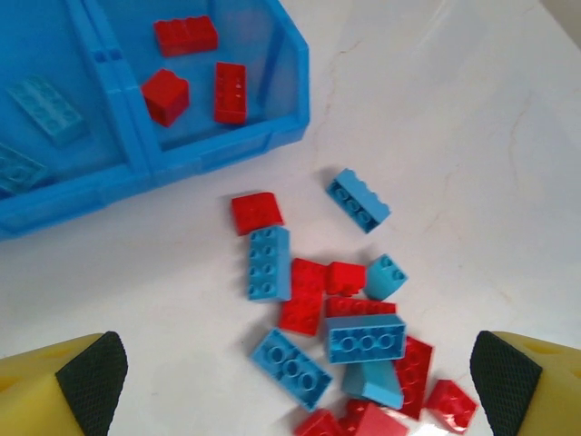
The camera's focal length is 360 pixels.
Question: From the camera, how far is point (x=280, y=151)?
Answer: Estimated at 0.386 metres.

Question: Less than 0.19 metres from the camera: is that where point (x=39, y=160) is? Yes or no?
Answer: No.

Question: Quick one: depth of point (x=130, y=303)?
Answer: 0.294 metres from the camera.

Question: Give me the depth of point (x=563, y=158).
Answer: Close to 0.490 metres.

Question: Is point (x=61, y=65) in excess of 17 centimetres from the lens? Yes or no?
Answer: Yes.

